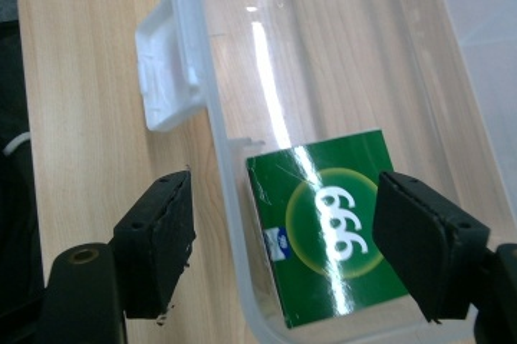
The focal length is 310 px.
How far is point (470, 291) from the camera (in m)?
0.07
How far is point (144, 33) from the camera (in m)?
0.19
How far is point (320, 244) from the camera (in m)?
0.15
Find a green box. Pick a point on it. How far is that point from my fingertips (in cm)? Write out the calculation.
Where the fingertips would meet: at (282, 189), depth ~ 11.2 cm
Green box: at (315, 179), depth ~ 15.7 cm
Ahead = object depth - fingertip depth = 15.7 - 11.2 = 4.5 cm
Right of the fingertips ~ 2.0 cm
Down from the fingertips ~ -0.2 cm
Straight-line distance = sqrt(ahead**2 + right**2 + down**2) = sqrt(4.5**2 + 2.0**2 + (-0.2)**2) = 4.9 cm
